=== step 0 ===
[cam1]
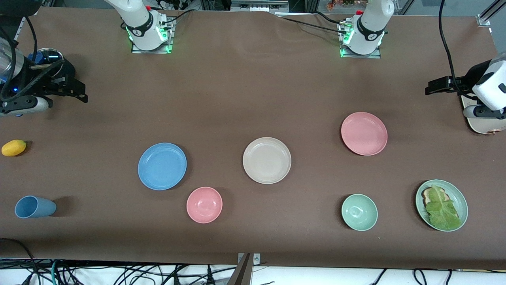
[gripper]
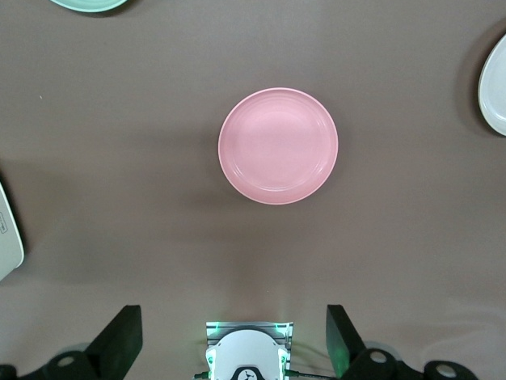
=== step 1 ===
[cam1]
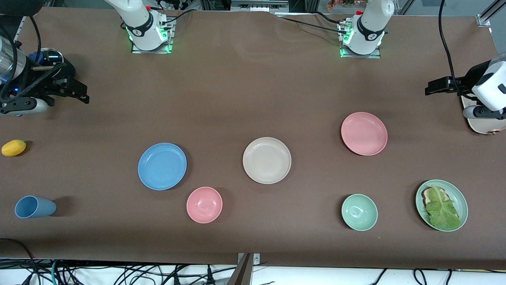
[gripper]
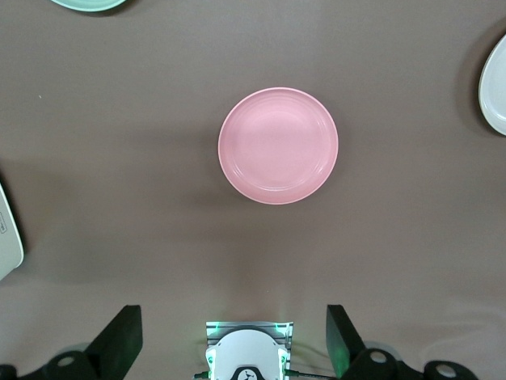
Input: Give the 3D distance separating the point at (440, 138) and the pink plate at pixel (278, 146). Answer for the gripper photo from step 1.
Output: 284mm
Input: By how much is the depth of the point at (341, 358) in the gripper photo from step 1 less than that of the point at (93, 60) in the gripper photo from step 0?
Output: 359mm
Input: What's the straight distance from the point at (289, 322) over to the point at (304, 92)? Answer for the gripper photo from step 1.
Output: 496mm
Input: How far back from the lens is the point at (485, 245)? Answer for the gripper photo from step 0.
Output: 631mm
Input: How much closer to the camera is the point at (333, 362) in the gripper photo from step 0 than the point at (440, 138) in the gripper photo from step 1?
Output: 408mm
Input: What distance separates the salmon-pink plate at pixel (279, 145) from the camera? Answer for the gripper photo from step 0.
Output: 540mm
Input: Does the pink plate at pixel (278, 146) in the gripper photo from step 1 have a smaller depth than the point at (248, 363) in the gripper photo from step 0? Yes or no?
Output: Yes
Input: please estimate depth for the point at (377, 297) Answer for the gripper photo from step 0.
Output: 674mm
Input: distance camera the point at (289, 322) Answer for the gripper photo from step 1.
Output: 696mm
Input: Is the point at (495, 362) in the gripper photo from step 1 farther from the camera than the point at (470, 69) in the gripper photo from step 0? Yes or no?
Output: Yes
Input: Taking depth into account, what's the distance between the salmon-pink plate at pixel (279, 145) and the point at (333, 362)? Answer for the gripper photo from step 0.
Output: 433mm
